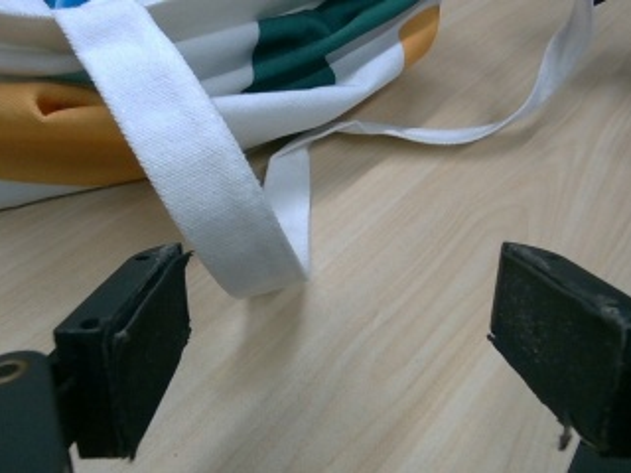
the white bag strap seen at <213, 209> range from camera: 109 millimetres
extra camera distance the spot at <200, 310> compared to the spot at <103, 330>: 96 millimetres
viewer distance to the spot at <537, 383>: 83 millimetres
camera depth of the spot at <466, 69>: 307 millimetres
